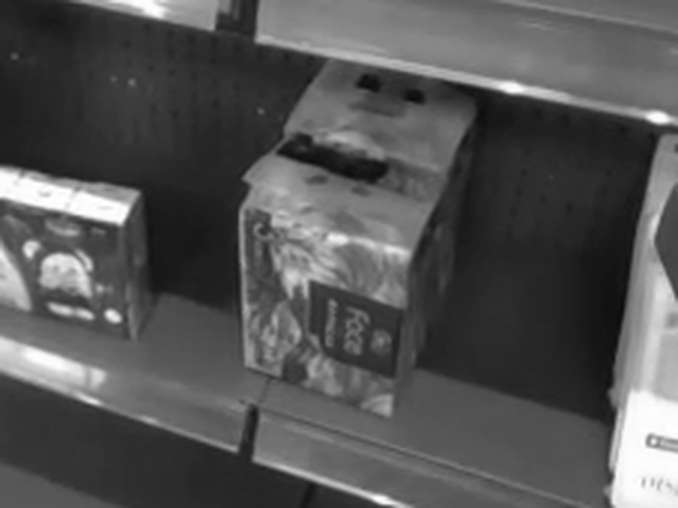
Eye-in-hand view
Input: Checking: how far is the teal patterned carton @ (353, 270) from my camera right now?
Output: 70.5 centimeters.
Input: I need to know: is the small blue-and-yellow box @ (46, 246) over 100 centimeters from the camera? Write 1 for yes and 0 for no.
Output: 0
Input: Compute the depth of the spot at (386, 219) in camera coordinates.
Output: 69.5 centimeters.
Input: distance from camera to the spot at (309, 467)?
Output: 79.2 centimeters.
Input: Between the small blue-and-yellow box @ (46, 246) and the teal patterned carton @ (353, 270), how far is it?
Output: 26.1 centimeters.
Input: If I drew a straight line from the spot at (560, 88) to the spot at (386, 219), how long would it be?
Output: 20.6 centimeters.
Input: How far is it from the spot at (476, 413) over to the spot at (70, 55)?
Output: 52.5 centimeters.
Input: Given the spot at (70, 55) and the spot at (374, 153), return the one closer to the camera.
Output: The spot at (374, 153).
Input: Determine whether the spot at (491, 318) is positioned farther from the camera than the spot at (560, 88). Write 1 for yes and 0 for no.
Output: 1
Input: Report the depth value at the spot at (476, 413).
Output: 81.7 centimeters.
